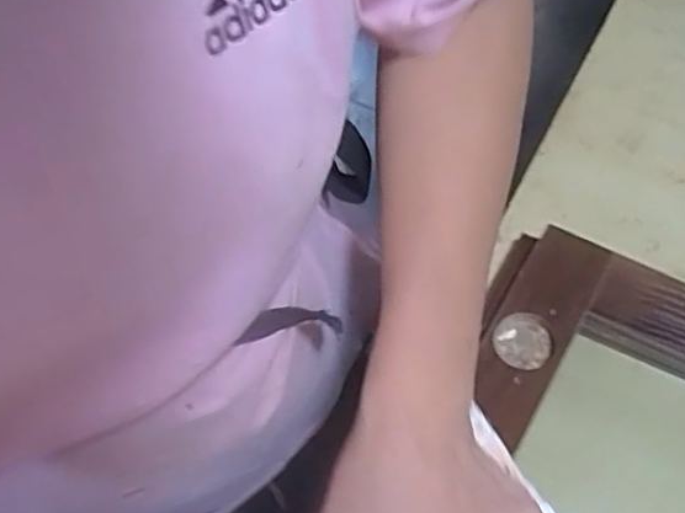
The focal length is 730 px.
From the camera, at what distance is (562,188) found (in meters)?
0.49

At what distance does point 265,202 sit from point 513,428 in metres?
0.18

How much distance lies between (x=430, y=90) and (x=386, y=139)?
1.29 inches

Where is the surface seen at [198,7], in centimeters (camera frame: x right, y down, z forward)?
(-3.9, -7.1, 23.3)

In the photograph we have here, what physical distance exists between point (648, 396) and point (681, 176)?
168 mm

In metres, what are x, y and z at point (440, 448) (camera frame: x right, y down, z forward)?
(0.043, 0.084, 0.309)

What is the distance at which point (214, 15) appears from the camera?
0.778 ft

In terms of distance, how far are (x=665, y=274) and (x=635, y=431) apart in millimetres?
97

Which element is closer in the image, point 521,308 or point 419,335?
point 419,335

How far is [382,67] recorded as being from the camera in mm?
378

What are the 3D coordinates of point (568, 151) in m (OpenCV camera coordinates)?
(0.159, -0.073, 0.506)

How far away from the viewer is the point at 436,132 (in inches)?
13.85

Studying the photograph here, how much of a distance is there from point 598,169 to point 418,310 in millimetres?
237

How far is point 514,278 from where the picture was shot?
424 millimetres

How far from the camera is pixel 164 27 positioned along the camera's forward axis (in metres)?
0.23

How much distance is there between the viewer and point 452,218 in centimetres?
34.1

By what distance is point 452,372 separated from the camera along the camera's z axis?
0.33 m

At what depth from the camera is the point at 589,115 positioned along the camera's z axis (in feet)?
1.71

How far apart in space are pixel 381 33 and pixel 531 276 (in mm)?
160
